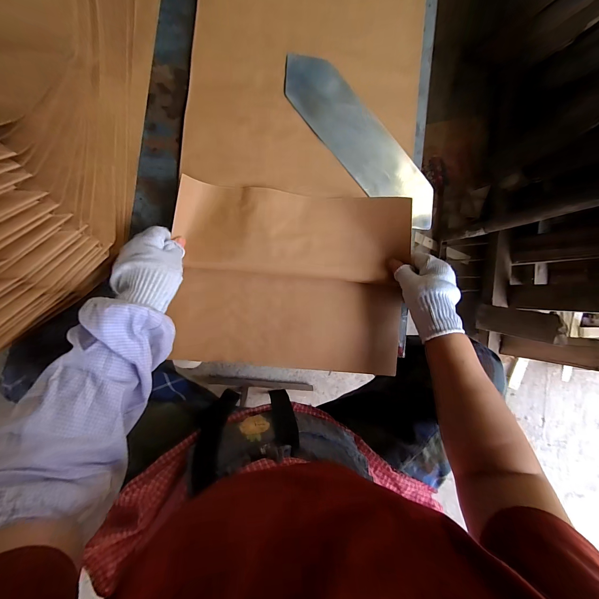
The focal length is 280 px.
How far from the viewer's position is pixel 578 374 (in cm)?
105.0

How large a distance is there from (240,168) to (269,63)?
17.9 centimetres

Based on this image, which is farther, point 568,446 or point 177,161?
point 568,446

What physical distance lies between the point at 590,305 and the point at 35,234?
111.1 centimetres

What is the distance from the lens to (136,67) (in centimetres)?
40.7

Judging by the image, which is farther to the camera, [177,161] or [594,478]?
[594,478]

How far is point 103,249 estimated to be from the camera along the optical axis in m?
0.345

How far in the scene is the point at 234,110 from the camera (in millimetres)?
422

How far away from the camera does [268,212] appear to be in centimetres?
41.5

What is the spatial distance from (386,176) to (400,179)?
2.4cm

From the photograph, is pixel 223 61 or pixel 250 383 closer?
pixel 223 61

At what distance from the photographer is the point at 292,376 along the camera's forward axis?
2.912 ft

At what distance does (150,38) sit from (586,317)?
154.1 cm

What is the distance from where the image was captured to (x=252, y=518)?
20.8cm

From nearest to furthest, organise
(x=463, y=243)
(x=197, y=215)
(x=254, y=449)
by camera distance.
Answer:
(x=254, y=449) < (x=197, y=215) < (x=463, y=243)

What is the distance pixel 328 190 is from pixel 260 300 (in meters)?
0.199

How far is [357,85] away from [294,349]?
1.500ft

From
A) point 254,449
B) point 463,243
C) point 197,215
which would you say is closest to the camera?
point 254,449

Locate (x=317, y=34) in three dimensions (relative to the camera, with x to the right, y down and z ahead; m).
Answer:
(0.030, -0.439, 0.461)

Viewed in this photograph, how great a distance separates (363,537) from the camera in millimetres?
194

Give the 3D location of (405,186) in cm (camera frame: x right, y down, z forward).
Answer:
(17.4, -18.5, 45.7)

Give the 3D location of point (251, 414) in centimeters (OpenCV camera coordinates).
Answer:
(-7.6, 18.2, 43.9)

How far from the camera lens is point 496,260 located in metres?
0.925
